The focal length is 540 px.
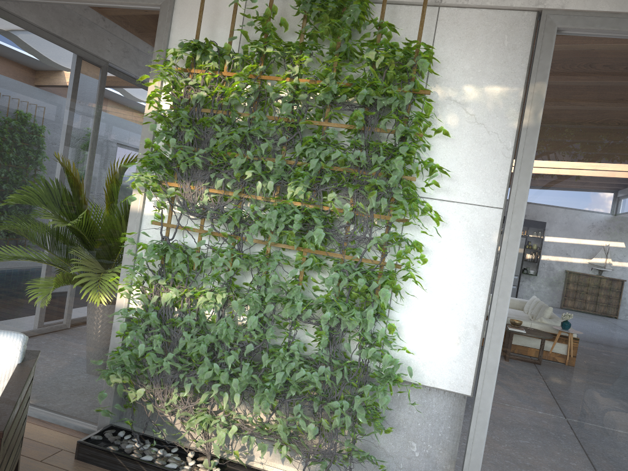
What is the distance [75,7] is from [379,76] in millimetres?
1984

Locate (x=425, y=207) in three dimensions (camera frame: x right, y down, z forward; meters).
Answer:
(0.54, -0.13, 2.61)

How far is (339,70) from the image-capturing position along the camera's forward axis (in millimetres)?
2741

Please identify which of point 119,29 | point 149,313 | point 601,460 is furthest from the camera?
point 119,29

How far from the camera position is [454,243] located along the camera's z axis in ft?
8.93

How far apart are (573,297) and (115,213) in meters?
2.56

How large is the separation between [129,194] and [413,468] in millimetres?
2216

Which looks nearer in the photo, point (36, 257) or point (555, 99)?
point (555, 99)

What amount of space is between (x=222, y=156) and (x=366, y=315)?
113cm

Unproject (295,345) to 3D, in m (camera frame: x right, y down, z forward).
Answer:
(-0.09, 0.56, 2.75)

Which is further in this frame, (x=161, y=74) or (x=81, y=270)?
(x=81, y=270)

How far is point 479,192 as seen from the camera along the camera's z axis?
2692 millimetres

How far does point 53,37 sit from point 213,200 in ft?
5.16

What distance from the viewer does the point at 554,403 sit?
8.56ft

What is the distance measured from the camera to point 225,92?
2.90 meters

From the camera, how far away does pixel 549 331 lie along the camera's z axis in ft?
8.59

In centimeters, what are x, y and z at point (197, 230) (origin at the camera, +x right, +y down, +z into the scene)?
(-63, -2, 294)

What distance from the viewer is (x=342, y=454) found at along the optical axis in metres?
2.71

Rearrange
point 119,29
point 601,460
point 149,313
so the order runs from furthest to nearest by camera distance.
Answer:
point 119,29 > point 149,313 > point 601,460

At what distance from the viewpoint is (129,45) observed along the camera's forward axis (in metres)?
3.26

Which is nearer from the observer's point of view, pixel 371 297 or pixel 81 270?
pixel 371 297

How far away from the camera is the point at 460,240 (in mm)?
2714

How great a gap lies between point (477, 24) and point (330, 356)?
181cm
